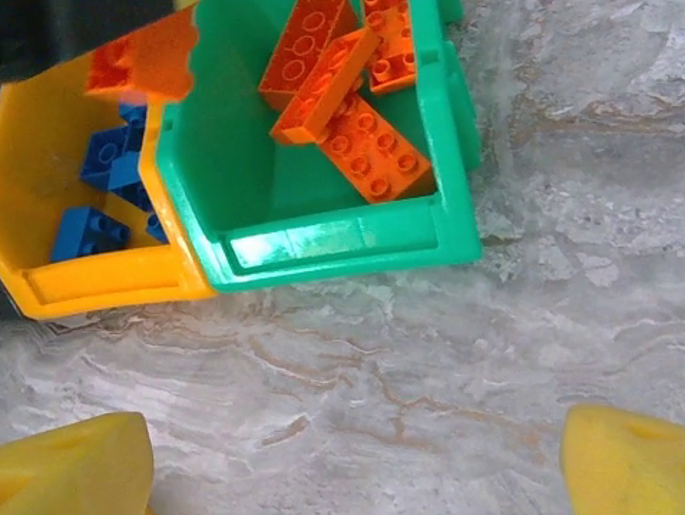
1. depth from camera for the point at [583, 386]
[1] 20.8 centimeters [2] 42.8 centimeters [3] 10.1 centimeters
[1] 20.8 centimeters
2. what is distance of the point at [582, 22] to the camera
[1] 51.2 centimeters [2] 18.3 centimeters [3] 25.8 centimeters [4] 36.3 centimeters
[3] 25.8 centimeters
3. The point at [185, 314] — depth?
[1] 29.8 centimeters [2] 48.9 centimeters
[1] 29.8 centimeters
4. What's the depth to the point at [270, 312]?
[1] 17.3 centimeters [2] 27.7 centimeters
[2] 27.7 centimeters
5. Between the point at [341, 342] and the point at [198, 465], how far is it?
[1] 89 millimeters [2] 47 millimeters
[1] 89 millimeters
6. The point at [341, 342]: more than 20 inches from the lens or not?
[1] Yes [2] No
[2] No
